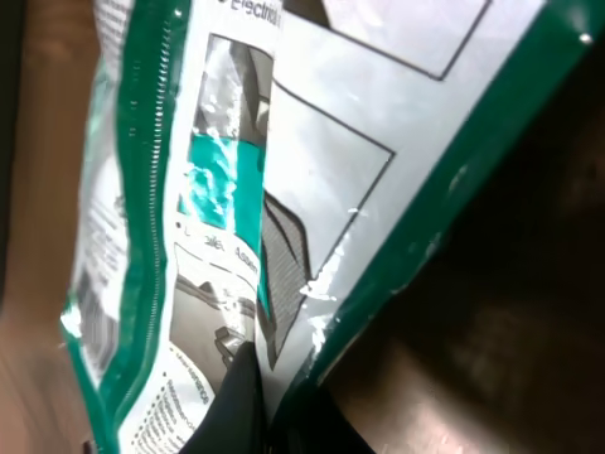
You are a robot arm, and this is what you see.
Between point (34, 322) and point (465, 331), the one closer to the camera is point (465, 331).
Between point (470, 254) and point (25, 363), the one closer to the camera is point (470, 254).
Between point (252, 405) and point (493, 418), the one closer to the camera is point (252, 405).
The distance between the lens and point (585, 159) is 8.1 cm.
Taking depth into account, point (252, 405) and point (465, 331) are 5.4 cm apart.
